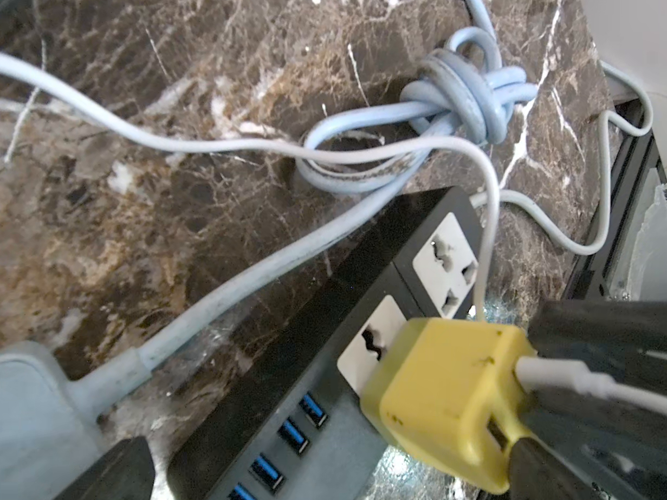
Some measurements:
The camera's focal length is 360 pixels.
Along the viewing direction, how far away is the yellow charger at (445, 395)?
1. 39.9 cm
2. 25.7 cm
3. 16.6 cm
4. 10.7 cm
4
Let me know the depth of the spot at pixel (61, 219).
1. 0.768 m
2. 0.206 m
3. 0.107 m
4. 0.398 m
3
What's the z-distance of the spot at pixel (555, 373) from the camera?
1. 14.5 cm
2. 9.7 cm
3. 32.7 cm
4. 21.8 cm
2
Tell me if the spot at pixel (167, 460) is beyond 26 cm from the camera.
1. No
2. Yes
1
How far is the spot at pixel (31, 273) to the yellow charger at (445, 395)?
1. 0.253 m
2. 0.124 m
2
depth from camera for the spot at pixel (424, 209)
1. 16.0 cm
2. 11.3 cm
1
